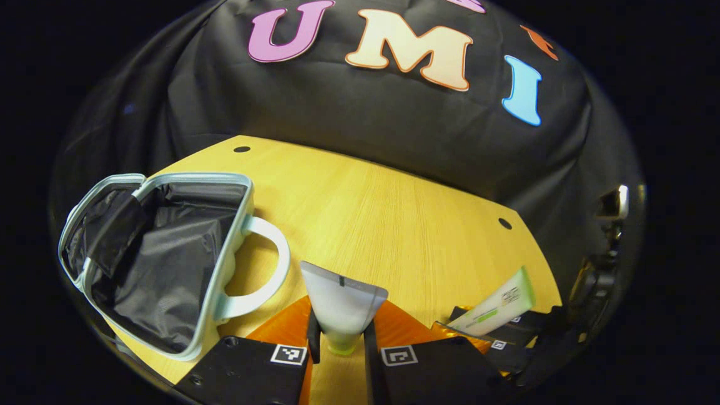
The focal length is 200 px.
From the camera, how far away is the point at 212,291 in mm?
125

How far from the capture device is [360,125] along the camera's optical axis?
555 mm

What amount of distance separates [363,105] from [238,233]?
1.624 feet

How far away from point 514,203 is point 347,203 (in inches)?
24.65

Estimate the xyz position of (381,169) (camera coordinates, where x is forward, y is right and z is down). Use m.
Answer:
(0.599, 0.065, -0.115)

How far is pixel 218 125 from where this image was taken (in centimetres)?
61.8

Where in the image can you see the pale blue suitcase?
(161, 254)

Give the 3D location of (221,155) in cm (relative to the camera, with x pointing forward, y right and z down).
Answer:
(49.5, -42.1, -17.6)

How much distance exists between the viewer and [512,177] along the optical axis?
1.731 ft

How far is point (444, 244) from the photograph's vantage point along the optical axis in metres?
0.360

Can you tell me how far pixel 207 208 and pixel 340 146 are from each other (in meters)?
0.445

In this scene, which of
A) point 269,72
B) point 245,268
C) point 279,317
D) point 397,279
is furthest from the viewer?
point 269,72

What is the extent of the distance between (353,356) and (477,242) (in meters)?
0.370

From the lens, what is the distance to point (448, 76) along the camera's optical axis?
1.333ft

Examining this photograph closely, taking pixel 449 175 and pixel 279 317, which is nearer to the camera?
pixel 279 317

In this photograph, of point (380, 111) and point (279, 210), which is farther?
point (380, 111)

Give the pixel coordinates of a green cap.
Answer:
[342, 346]

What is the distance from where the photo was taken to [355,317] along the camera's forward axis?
0.086 metres

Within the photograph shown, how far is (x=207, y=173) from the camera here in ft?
0.857
